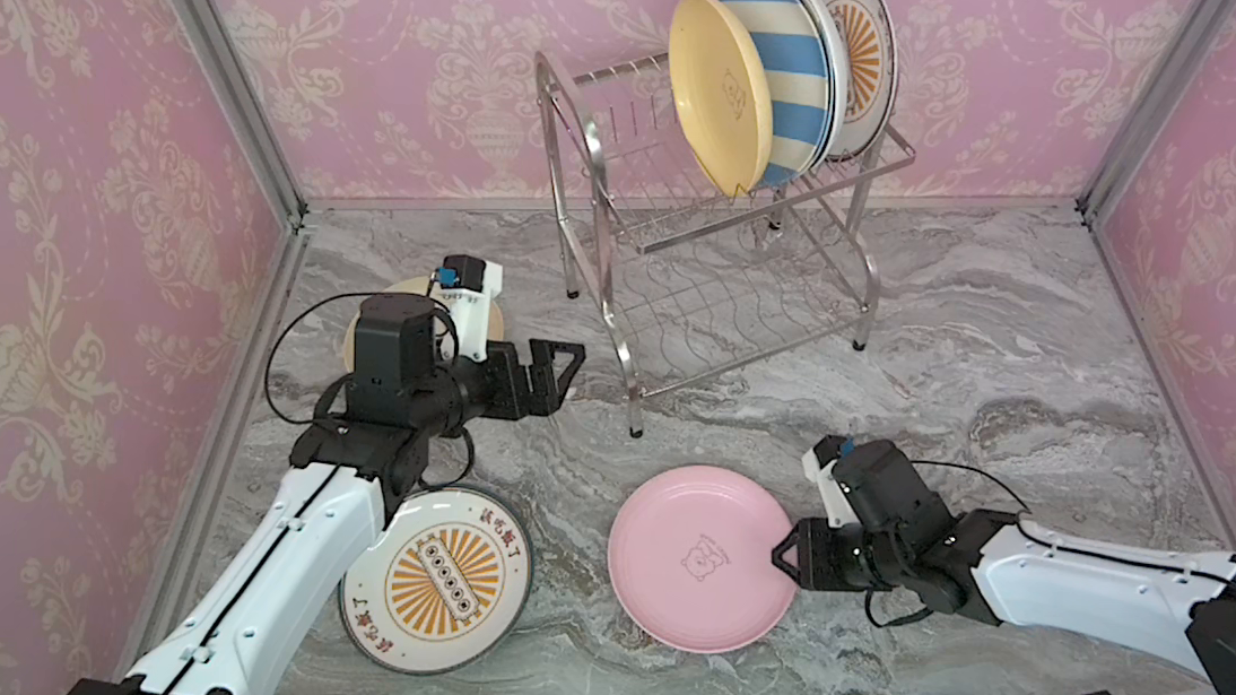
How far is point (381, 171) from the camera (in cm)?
123.7
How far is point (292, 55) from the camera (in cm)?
108.1
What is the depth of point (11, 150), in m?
0.740
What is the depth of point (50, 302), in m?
0.789
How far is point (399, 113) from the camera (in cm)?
115.0
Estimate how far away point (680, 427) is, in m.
1.004
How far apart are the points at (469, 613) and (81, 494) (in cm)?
39.7
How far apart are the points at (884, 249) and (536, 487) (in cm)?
59.2
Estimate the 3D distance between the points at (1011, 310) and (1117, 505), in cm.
28.1
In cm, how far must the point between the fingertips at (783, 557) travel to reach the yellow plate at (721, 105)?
47.8
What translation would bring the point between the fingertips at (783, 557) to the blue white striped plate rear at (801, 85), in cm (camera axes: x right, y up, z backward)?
0.1, 47.7, 9.9
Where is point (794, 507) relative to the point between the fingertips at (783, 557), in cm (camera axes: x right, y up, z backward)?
2.1, 3.8, -5.3
